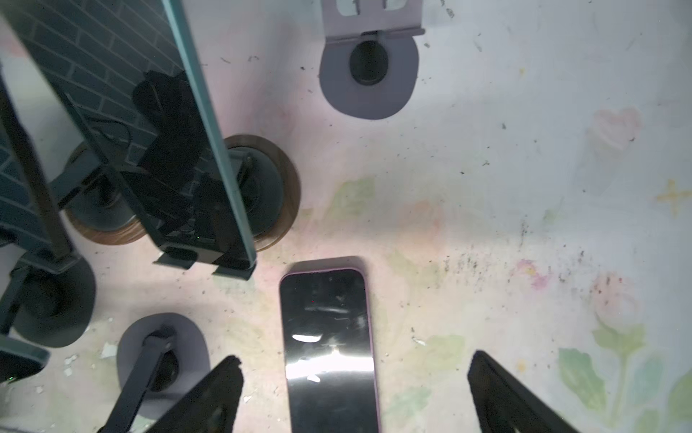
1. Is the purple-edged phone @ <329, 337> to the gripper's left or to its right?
left
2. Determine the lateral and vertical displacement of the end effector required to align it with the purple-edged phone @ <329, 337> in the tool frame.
left by 1.6 cm / down by 7.5 cm
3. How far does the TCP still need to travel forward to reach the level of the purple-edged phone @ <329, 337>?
approximately 7.5 cm
